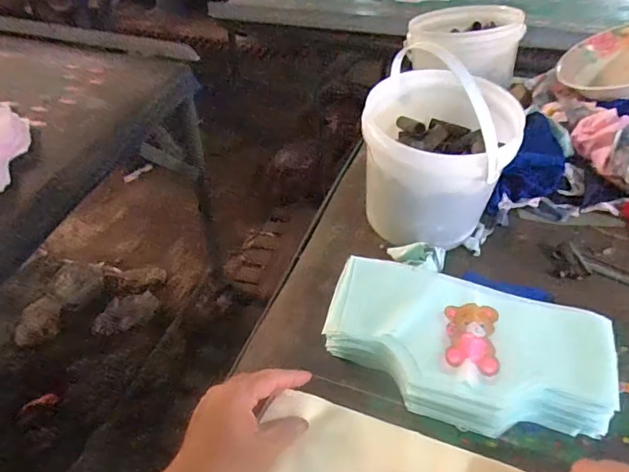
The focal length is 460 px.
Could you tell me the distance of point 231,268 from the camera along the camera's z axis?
80.48 inches

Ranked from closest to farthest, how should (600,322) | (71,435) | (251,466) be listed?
(251,466), (600,322), (71,435)

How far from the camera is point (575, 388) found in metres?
0.450

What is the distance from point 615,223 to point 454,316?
0.377m

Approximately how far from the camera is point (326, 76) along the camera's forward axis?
2.007m

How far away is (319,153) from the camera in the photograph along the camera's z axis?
216.5cm

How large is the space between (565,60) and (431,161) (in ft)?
1.498

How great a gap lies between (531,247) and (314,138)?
1556mm

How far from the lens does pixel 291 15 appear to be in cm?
190.4

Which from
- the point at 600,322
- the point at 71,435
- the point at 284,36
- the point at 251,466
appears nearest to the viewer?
the point at 251,466

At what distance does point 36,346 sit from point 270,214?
1.140 meters

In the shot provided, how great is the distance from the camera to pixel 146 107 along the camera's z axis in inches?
56.28

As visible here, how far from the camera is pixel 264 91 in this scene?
2.012 metres

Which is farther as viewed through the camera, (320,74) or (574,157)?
(320,74)

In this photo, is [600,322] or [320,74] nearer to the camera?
[600,322]

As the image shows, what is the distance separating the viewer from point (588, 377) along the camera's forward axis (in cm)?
45.5

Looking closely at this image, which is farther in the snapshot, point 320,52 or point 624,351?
point 320,52

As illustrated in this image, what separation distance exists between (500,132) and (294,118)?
1.552 m

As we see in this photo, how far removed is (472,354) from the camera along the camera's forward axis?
0.476 m

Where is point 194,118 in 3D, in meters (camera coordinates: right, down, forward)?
(-0.415, -0.404, 1.597)

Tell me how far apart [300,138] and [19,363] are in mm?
1477

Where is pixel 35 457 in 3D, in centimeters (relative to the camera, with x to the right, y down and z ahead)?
(-88.4, 70.1, 147.0)

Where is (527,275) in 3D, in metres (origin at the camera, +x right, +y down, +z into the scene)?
(0.290, 0.054, 0.632)
